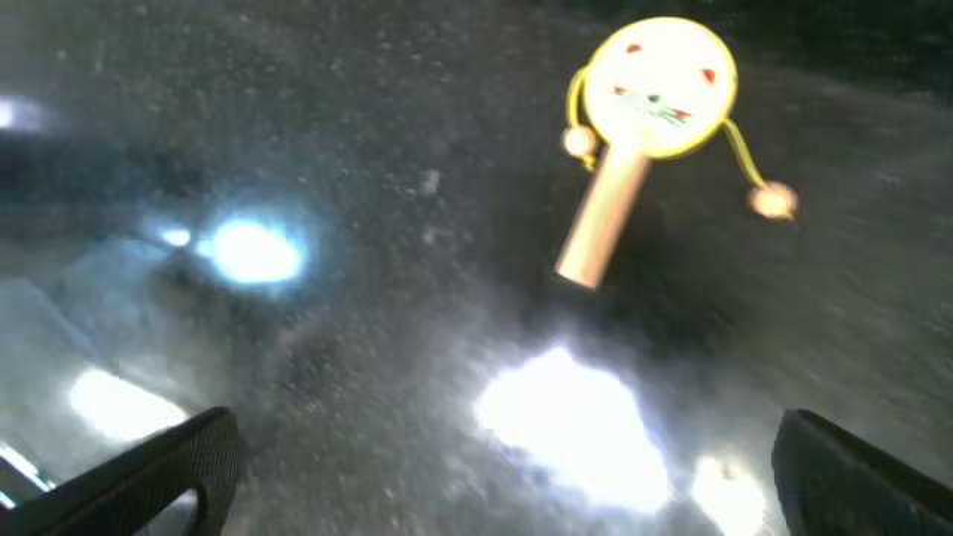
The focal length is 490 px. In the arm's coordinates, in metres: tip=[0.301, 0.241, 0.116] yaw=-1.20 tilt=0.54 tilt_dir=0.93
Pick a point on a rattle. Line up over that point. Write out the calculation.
Rattle: at (652, 87)
Going straight down, the gripper lands at: (554, 340)
Gap right in the image ≈ 0.034 m
Gap up in the image ≈ 0.095 m
Image right, in the arm's axes = (cos(yaw), sin(yaw)) = (cos(-1.20), sin(-1.20)) = (0.362, -0.932)
Image up, in the arm's axes = (-sin(yaw), cos(yaw)) = (0.932, 0.362)
Move = gap right × image right + gap up × image up = 0.034 × (0.362, -0.932) + 0.095 × (0.932, 0.362) = (0.101, 0.003) m
New position = tip + move = (0.301, 0.241) + (0.101, 0.003) = (0.402, 0.244) m
Length of the move = √(0.101² + 0.003²) = 0.101 m
Lined up before moving (within 0.02 m)? 0.101 ≥ 0.02, so no
